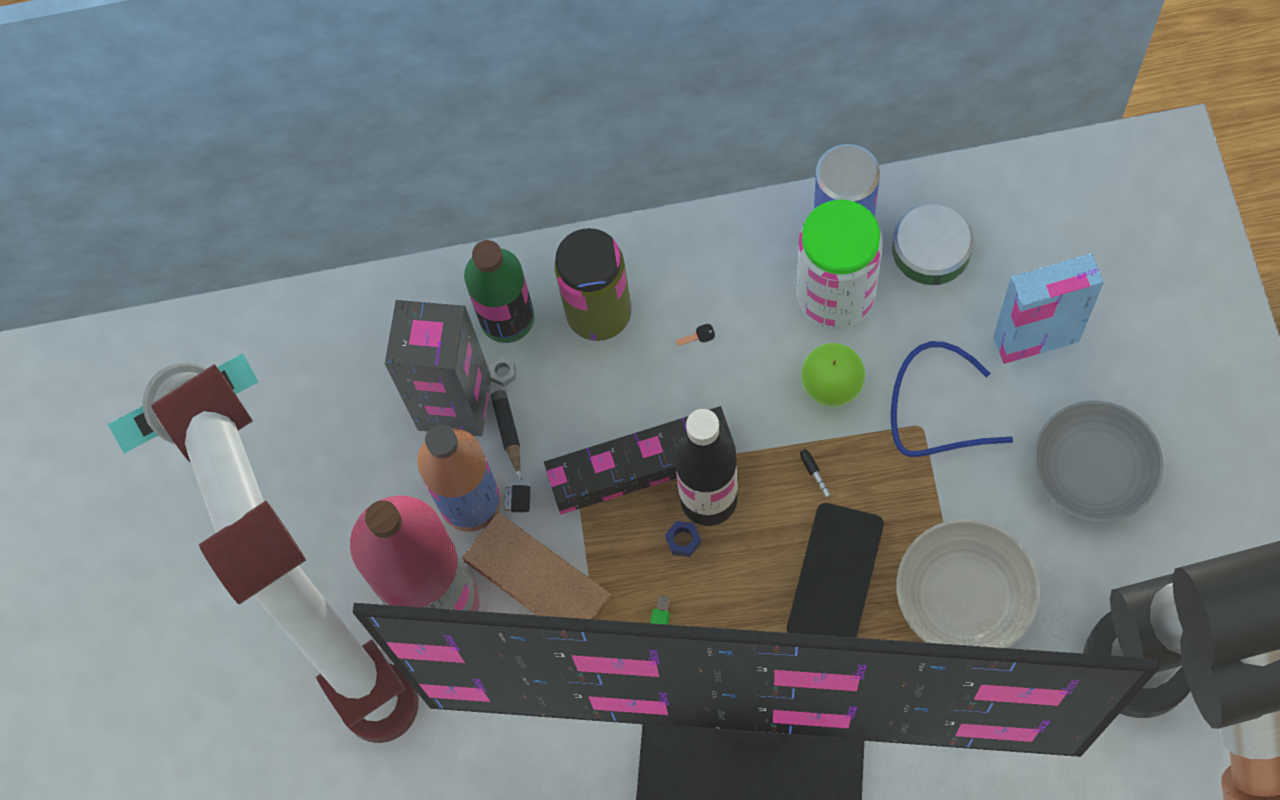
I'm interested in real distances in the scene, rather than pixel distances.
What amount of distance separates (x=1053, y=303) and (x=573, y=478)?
0.513m

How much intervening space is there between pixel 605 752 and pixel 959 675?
52.8cm

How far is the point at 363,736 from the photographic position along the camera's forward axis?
6.315ft

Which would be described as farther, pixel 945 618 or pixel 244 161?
pixel 244 161

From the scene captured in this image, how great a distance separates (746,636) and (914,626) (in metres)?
0.504

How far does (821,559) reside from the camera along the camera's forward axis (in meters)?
1.983

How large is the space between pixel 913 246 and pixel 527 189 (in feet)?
1.815

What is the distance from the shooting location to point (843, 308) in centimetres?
202.1

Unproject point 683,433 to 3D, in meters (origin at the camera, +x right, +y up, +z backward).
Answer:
(0.045, -0.034, -2.005)

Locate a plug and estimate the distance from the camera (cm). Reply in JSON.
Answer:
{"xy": [517, 498], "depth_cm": 202.5}

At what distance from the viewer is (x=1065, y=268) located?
1.916 m

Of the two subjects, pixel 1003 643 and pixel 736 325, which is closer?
pixel 1003 643

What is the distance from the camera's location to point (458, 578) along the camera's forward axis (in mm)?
1865

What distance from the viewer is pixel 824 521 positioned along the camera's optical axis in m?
1.997

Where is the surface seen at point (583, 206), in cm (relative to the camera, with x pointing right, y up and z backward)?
(-7.2, 24.6, -247.4)

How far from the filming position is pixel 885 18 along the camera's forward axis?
217.6 cm

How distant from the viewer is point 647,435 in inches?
78.99
